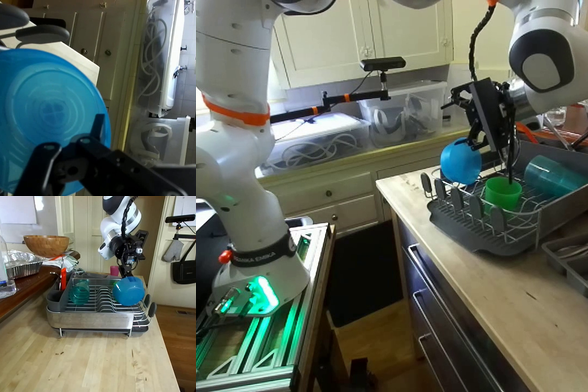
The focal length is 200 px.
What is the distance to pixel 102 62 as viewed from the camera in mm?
982

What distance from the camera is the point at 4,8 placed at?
0.153 metres

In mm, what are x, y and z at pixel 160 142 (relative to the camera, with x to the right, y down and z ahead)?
(274, 194, 848)

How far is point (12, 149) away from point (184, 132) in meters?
0.752

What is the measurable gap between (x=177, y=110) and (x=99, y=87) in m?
0.638

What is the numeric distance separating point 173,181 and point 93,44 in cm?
98.4

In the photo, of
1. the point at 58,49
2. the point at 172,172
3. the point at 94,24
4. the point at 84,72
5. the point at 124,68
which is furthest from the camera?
the point at 94,24

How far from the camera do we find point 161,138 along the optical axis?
0.848 m

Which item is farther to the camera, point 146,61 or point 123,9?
point 123,9

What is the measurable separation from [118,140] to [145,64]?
1.210ft

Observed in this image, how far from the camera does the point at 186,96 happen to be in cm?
128.3

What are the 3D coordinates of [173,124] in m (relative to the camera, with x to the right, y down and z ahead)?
(0.327, 0.117, 0.835)

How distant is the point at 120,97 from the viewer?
0.928 metres

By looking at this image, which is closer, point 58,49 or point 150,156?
point 58,49

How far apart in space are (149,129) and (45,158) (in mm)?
823

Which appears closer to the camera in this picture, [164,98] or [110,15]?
[164,98]

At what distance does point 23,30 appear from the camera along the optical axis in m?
0.214

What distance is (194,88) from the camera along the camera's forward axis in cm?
126.0

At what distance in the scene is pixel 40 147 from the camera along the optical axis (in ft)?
0.359

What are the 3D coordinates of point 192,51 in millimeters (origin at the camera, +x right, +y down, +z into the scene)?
(632, -309, 1271)

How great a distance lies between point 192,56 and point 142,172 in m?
1.374

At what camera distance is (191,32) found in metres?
1.278

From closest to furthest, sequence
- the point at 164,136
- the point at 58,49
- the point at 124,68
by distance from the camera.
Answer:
1. the point at 58,49
2. the point at 164,136
3. the point at 124,68
